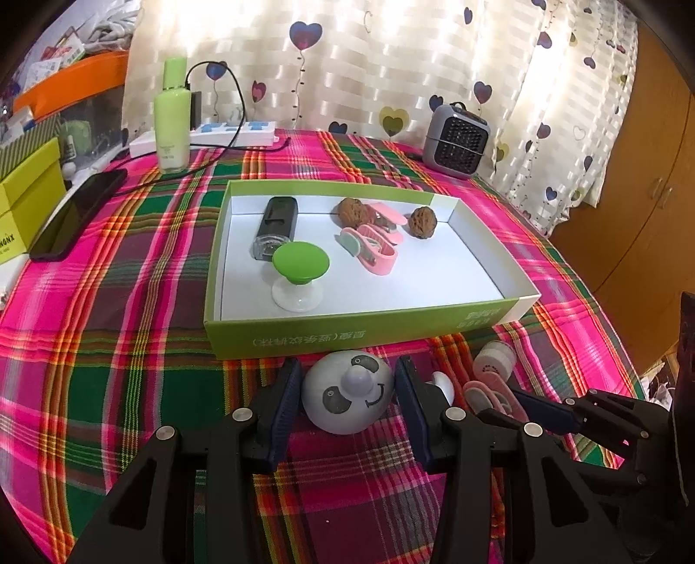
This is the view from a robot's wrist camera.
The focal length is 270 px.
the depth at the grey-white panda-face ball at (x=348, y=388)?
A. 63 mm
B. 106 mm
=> B. 106 mm
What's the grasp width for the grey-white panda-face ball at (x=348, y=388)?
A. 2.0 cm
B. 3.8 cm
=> B. 3.8 cm
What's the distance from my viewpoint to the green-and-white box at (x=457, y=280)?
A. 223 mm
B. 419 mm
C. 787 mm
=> A. 223 mm
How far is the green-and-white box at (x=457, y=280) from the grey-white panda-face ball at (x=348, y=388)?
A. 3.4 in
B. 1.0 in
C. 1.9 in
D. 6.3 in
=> D. 6.3 in
